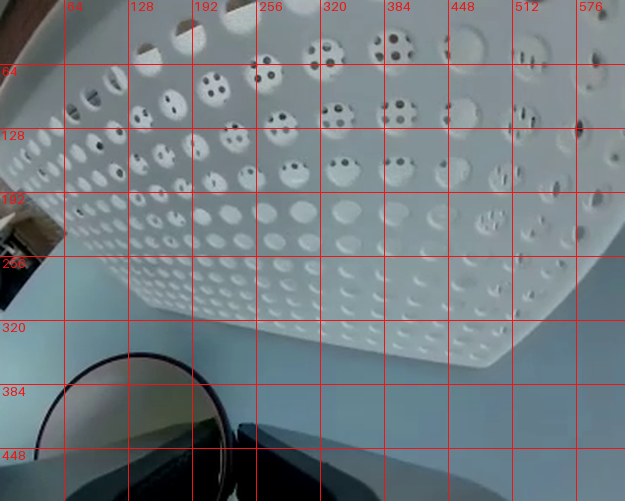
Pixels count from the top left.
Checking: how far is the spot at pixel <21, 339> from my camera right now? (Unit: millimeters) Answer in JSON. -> {"answer_mm": 210}
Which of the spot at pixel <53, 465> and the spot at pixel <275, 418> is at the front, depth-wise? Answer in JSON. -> {"answer": "spot at pixel <53, 465>"}
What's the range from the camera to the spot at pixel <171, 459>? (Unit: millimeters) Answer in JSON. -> {"answer_mm": 55}
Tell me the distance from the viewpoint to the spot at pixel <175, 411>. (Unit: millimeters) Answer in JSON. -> {"answer_mm": 93}
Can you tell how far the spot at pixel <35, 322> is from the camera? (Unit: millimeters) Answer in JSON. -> {"answer_mm": 231}
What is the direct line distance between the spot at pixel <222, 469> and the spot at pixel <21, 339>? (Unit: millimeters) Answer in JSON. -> {"answer_mm": 420}
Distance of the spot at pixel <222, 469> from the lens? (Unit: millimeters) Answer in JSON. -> {"answer_mm": 77}
